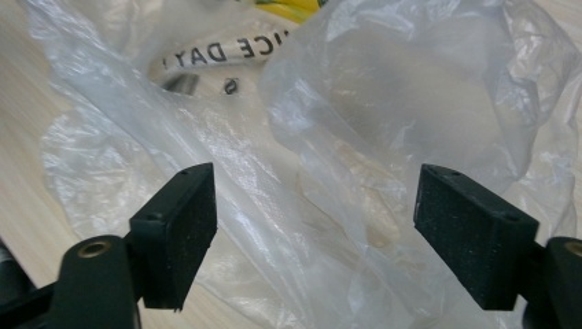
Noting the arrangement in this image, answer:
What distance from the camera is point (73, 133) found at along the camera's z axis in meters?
0.24

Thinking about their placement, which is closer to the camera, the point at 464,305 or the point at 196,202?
the point at 196,202

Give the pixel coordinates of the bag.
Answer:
(328, 103)

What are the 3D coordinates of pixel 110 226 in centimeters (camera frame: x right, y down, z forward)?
(-13.9, 4.9, 23.0)

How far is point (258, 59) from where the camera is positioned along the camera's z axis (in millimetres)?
234

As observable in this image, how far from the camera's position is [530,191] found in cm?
17.3

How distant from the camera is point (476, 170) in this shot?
0.18m

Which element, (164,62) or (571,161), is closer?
(571,161)

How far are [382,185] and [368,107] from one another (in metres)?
0.05

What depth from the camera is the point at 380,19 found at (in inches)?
6.91

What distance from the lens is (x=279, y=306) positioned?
19.0cm

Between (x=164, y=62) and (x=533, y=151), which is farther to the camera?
(x=164, y=62)

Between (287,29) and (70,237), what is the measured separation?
0.24m

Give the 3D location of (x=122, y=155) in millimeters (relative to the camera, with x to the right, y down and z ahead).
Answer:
(-136, -7, 242)

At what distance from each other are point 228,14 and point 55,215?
0.22m

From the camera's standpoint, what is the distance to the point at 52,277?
228mm

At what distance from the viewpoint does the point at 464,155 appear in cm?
17.7

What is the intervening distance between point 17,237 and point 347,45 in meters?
0.30
